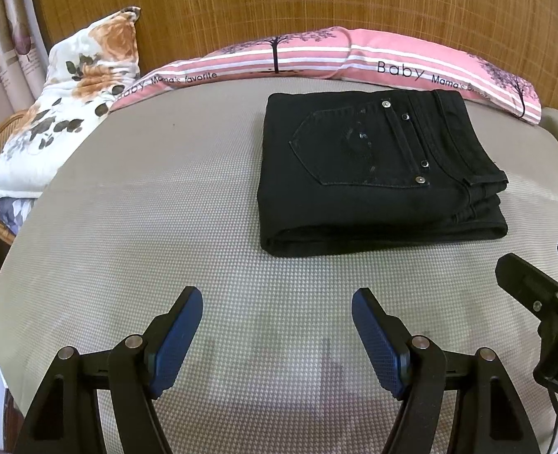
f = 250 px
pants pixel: 378,175
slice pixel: no slice in view
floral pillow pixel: 81,101
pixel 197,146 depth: 317 millimetres
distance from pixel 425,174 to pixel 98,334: 334 millimetres
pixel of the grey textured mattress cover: 151,253
